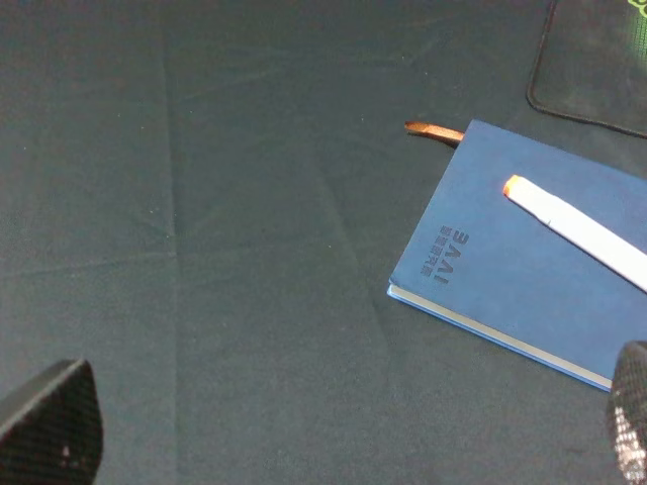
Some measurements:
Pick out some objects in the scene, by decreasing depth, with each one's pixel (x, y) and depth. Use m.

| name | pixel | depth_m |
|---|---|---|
| black mouse pad | [590, 66] | 0.500 |
| white marker | [560, 216] | 0.389 |
| blue notebook | [475, 261] | 0.384 |

